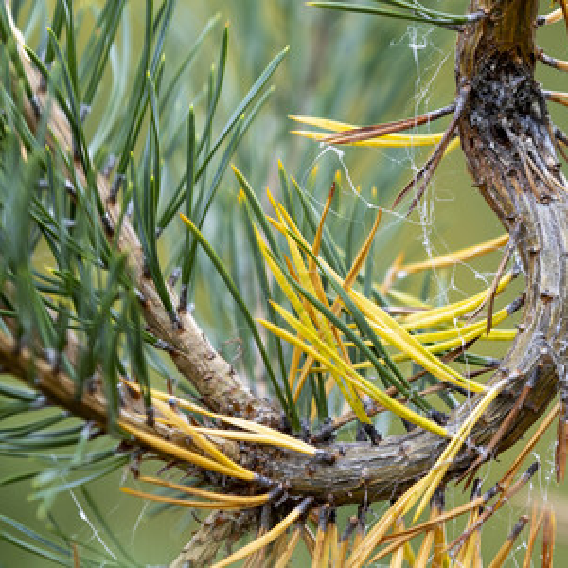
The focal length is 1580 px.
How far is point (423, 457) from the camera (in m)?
0.276
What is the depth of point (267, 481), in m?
0.278
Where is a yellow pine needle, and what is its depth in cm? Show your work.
Location: (305, 309)
Opposite edges: (269, 194), (366, 423)
Size in the image = sqrt((366 - 269)^2 + (423 - 194)^2) = 249 px
True size ≈ 4.5 cm
Distance = focal length * true size / size in the image = 1580 * 4.5 / 249 = 28.6 cm
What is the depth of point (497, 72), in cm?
26.5
